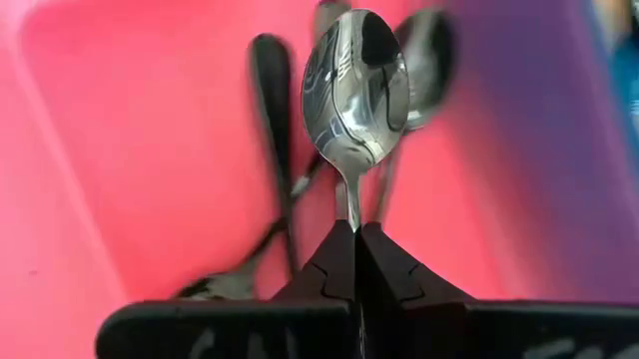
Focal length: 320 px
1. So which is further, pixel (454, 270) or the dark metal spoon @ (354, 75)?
Pixel (454, 270)
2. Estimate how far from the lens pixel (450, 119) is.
Approx. 6.6 inches
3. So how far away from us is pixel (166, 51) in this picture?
Approx. 5.4 inches
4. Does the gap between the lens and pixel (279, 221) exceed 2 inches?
Yes
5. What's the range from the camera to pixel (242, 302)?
Approx. 1.5 inches
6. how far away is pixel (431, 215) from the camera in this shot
Approx. 6.5 inches
